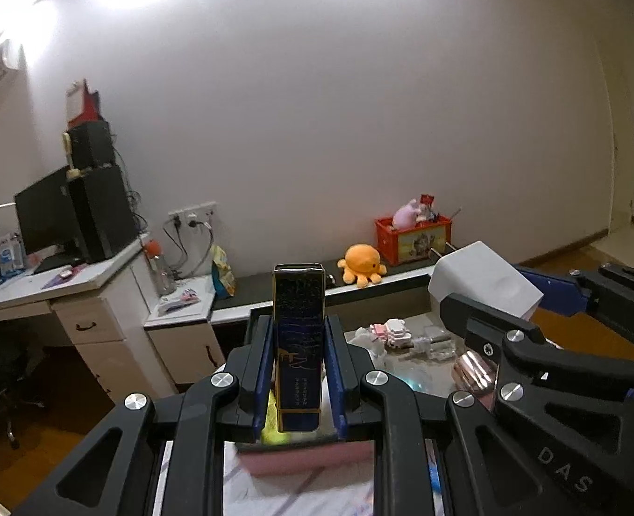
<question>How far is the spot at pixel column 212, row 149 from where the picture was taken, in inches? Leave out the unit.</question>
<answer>45.4</answer>
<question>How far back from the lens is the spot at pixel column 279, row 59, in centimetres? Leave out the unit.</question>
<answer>105.1</answer>
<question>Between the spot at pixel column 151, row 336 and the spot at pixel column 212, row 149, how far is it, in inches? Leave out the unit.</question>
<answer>33.5</answer>
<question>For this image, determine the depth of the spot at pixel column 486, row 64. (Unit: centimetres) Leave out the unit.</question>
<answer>115.9</answer>
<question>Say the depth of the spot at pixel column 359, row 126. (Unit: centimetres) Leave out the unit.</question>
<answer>121.6</answer>
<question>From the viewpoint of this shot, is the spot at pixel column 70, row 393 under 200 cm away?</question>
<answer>yes</answer>
